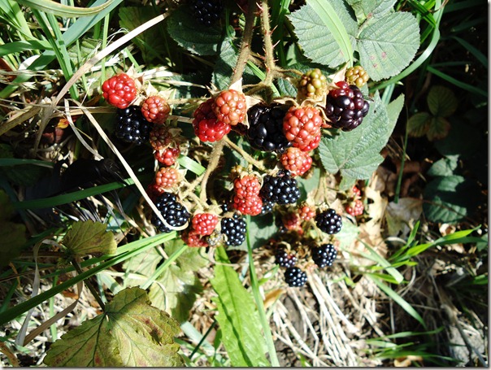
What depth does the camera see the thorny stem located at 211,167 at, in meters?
0.288
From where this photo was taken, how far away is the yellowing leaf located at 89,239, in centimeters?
27.7
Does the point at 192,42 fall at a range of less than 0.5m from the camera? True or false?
True.
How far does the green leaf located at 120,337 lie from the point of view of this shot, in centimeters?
27.5
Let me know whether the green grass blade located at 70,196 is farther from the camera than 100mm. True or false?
True.
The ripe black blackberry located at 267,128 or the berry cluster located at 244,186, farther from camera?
berry cluster
